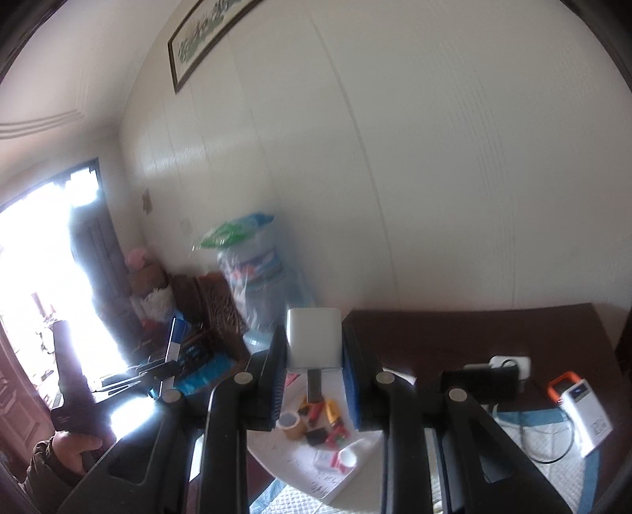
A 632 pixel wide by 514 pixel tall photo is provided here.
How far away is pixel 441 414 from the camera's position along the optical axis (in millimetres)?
61

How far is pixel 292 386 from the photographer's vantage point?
20.05 inches

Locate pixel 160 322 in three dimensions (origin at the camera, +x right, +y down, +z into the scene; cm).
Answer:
(-133.8, 47.7, 177.0)

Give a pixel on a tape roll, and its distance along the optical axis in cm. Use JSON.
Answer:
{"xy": [291, 425], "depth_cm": 39.9}

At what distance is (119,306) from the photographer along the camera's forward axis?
2.040 meters

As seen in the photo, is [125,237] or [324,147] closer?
[324,147]

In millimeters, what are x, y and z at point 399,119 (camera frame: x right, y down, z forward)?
(223, -388, 526)

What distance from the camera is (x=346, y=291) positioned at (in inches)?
34.51

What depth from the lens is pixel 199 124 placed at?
962mm

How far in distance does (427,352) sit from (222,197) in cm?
105.3

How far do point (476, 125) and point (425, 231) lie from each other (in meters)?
0.332

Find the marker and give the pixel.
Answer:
[174, 342]

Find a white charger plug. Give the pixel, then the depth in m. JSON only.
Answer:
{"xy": [314, 342], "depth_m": 0.107}

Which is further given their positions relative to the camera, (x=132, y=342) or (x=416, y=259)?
(x=132, y=342)

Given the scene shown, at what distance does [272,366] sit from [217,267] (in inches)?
55.24

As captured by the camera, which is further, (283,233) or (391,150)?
(283,233)

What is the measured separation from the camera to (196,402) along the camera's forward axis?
6.8cm

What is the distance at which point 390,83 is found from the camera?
488mm

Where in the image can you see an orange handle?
[553,391]

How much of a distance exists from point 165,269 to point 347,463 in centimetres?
232.3

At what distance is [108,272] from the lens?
1960 millimetres
